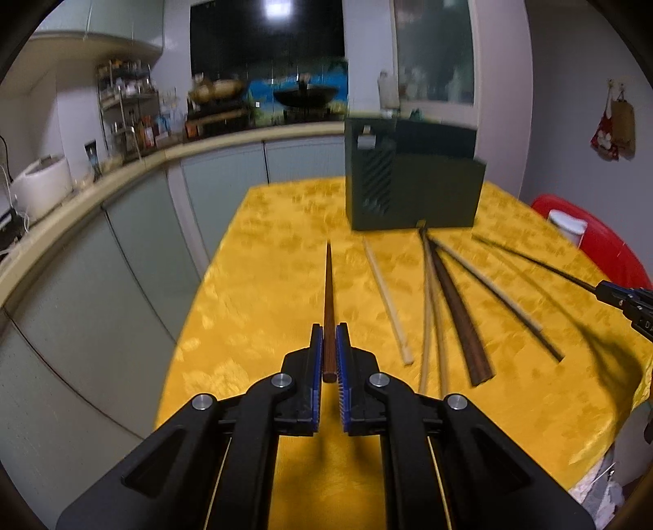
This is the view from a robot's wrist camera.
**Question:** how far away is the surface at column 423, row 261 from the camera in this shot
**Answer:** Roughly 29.9 cm.

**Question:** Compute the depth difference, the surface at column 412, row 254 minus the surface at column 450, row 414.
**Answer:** The surface at column 412, row 254 is farther by 25.2 cm.

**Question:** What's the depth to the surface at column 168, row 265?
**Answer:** Close to 89.4 cm.

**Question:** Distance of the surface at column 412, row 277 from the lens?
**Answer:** Maybe 27.5 cm.

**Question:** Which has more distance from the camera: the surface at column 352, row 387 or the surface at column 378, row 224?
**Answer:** Probably the surface at column 378, row 224.

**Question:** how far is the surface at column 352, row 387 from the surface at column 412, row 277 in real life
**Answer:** Straight line: 21.8 cm.

